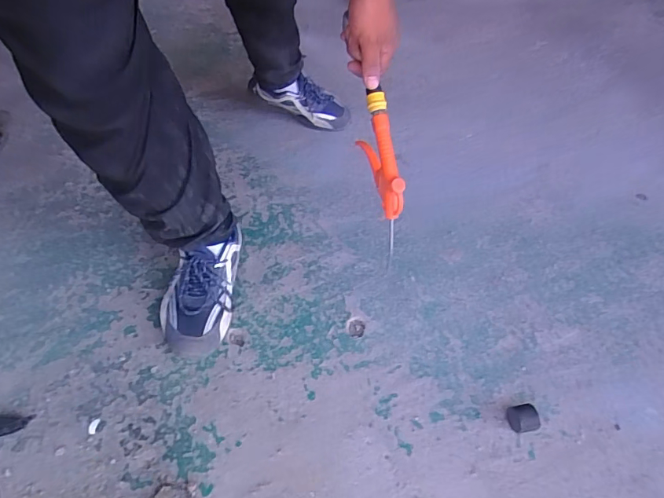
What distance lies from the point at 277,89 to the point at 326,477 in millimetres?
856

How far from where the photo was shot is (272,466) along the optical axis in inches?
21.94

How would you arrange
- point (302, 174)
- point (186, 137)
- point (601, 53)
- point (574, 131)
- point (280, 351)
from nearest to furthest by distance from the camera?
1. point (186, 137)
2. point (280, 351)
3. point (302, 174)
4. point (574, 131)
5. point (601, 53)

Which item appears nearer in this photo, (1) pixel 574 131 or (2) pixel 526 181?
(2) pixel 526 181

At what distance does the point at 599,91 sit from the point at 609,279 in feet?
2.883

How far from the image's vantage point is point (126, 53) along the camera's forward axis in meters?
0.426

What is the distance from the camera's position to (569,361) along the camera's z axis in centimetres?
69.3

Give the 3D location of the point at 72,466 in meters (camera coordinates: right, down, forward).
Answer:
(-0.325, 0.273, 0.544)

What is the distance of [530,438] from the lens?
58.8 cm

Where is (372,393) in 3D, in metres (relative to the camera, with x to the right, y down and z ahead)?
(0.058, 0.210, 0.637)

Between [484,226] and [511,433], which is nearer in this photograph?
[511,433]

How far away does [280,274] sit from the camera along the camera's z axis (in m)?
0.791

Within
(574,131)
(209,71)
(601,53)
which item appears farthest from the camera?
(601,53)

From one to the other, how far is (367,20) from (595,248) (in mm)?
651

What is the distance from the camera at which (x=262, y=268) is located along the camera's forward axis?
800 mm

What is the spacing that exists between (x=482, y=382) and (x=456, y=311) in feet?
0.430

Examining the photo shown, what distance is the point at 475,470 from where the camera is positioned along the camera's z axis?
1.846 ft

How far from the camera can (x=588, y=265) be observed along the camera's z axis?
2.760ft

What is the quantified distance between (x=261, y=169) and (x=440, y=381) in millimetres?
628

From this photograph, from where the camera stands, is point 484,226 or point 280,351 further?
point 484,226

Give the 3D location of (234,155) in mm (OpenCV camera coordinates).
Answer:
(-237, -225, 1058)

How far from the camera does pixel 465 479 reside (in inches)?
21.84

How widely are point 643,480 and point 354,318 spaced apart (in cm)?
43.6
